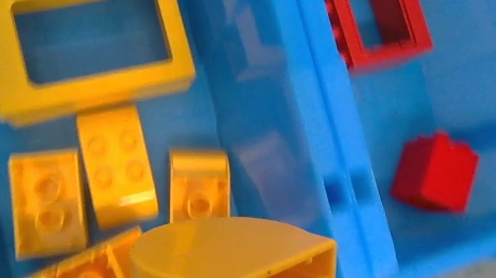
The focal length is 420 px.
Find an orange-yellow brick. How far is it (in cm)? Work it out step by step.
Position in the image: (111, 135)
Opposite edges: (105, 111), (129, 222)
Span in pixels = √((129 − 105)² + (222 − 111)²) = 114 px
Physical span ≈ 6.0 cm
Distance = focal length × physical span ÷ span in pixels = 420 × 6.0 ÷ 114 = 22.1 cm
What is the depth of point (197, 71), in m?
0.249
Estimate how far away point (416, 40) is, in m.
0.252
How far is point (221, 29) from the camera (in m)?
0.204
